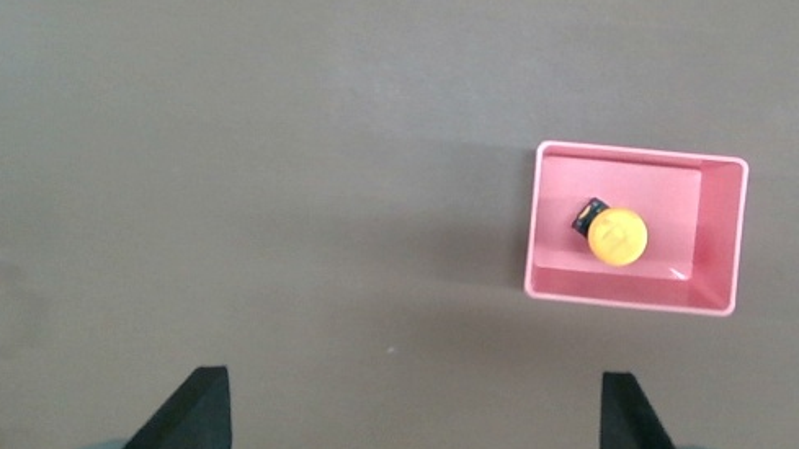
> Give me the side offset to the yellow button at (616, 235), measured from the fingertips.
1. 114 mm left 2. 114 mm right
2
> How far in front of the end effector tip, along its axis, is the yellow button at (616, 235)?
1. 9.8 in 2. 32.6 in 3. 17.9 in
1
